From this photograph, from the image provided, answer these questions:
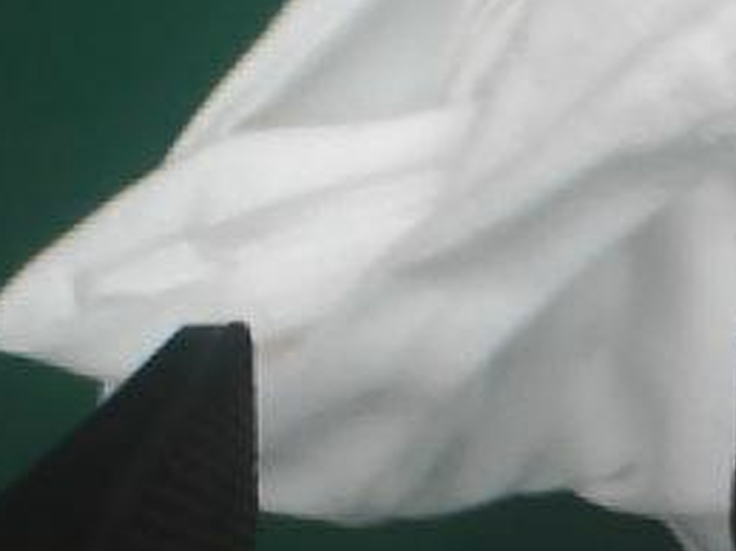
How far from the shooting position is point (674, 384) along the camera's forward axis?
0.223 meters

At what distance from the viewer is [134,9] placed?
33.1 centimetres

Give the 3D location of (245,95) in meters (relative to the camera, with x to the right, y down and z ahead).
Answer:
(-0.024, -0.036, 0.279)

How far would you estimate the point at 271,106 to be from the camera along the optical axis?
27.4cm

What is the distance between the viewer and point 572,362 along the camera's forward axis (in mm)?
232

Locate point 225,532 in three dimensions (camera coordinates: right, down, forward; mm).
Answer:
(-11, 20, 115)

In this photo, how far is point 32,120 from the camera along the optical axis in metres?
0.344

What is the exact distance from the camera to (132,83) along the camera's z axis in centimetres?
32.8

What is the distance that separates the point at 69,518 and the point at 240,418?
0.087ft

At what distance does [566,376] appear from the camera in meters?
0.233

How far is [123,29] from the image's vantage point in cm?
33.2

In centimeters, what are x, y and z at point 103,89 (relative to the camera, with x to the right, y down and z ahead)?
(-6.2, -4.4, 33.3)

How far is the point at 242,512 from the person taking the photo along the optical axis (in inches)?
4.72
